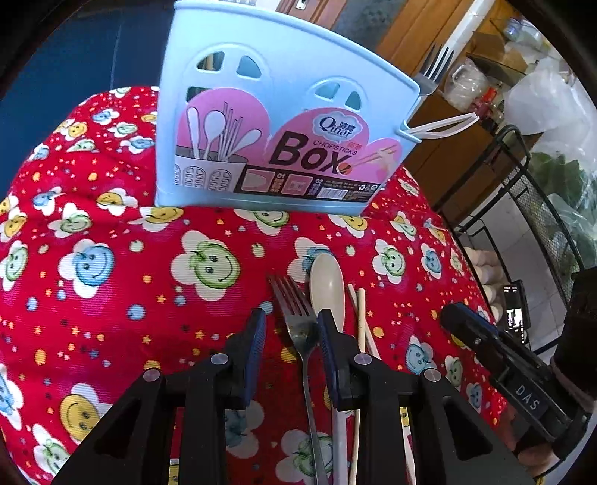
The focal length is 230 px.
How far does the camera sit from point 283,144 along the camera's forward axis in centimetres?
12.0

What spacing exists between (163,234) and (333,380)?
0.115 m

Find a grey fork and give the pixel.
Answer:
(435,71)

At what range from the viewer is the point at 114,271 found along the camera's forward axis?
9.6 centimetres

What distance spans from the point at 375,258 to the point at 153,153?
222mm

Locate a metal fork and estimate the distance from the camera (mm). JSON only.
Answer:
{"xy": [299, 328], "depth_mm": 120}

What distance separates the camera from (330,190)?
0.168m

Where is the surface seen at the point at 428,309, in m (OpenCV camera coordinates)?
(0.123, 0.049, 0.182)

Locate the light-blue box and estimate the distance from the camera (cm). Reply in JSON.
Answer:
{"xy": [284, 112], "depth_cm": 10.3}

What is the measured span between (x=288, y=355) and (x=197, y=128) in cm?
13.1

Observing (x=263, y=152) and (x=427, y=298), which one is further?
(x=427, y=298)

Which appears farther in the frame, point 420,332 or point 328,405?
point 420,332

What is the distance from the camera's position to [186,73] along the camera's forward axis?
74 millimetres

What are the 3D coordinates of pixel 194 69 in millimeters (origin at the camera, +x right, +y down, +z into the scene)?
(-46, -86, 73)

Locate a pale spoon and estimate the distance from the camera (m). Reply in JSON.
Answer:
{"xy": [327, 287], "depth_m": 0.145}

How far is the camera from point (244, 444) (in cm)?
8.2

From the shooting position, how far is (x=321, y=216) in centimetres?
17.6

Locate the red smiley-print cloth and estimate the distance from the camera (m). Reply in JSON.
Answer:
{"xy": [112, 299], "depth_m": 0.092}

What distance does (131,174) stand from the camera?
150 mm

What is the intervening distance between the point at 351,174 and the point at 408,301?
0.115 m

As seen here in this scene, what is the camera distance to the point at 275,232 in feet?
0.499

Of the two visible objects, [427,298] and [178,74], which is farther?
[427,298]
